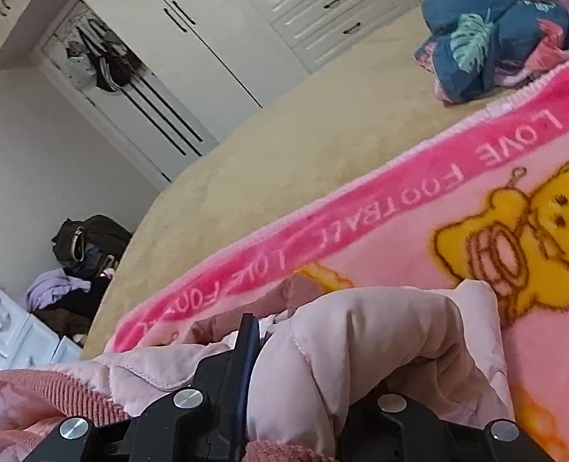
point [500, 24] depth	0.469 m
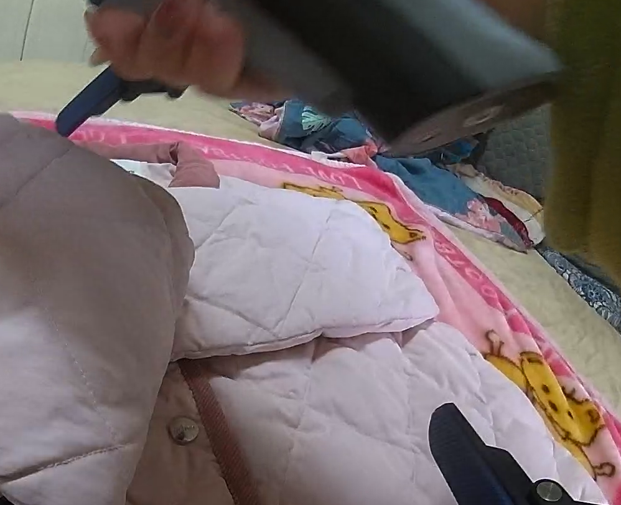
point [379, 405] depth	0.224 m
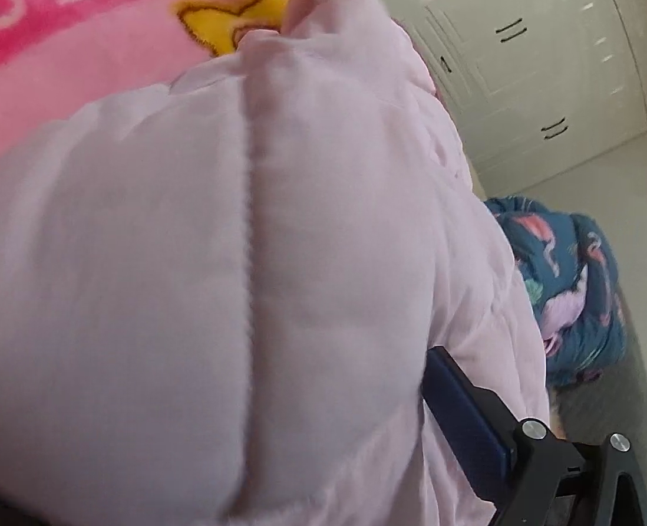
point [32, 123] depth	0.097 m
